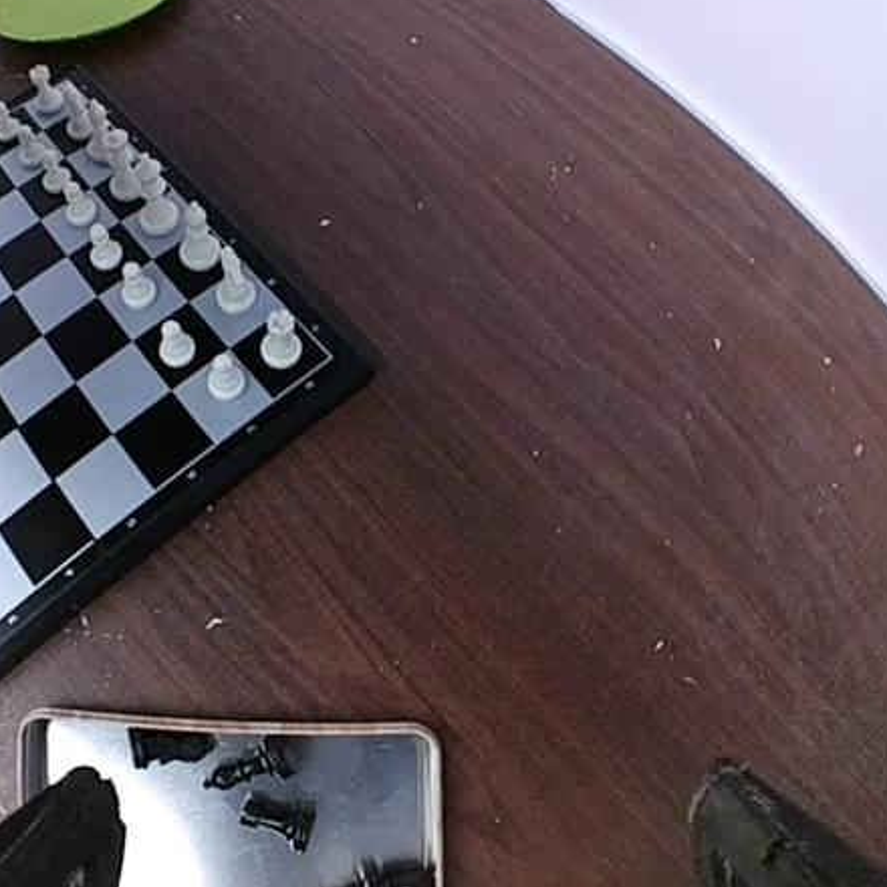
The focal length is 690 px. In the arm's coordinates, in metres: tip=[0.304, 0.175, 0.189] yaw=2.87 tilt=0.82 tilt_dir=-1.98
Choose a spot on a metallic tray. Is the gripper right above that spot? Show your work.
Metallic tray: pixel (371, 775)
Where the gripper would land: (339, 755)
Offset right in the picture ≈ 0.013 m
Offset up in the picture ≈ -0.009 m
Picture right, in the arm's axes = (cos(yaw), sin(yaw)) = (cos(2.87), sin(2.87)) = (-0.963, 0.268)
Picture up, in the arm's axes = (-sin(yaw), cos(yaw)) = (-0.268, -0.963)
Move = offset right · picture right + offset up · picture up = 0.013 · (-0.963, 0.268) + (-0.009) · (-0.268, -0.963) = (-0.010, 0.012) m
Goal = tip + move = (0.304, 0.175) + (-0.010, 0.012) = (0.294, 0.187) m
Length of the move = √((-0.010)² + 0.012²) = 0.016 m
Lined up (within 0.02 m)? 0.016 < 0.02, so yes
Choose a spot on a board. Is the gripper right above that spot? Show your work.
Board: pixel (1, 355)
Where the gripper would land: (339, 755)
Offset right in the picture ≈ -0.160 m
Offset up in the picture ≈ 0.161 m
Picture right, in the arm's axes = (cos(yaw), sin(yaw)) = (cos(2.87), sin(2.87)) = (-0.963, 0.268)
Picture up, in the arm's axes = (-sin(yaw), cos(yaw)) = (-0.268, -0.963)
Move = offset right · picture right + offset up · picture up = -0.160 · (-0.963, 0.268) + 0.161 · (-0.268, -0.963) = (0.111, -0.198) m
Goal = tip + move = (0.304, 0.175) + (0.111, -0.198) = (0.415, -0.023) m
Length of the move = √(0.111² + (-0.198)²) = 0.227 m
Lined up (within 0.02 m)? 0.227 ≥ 0.02, so no
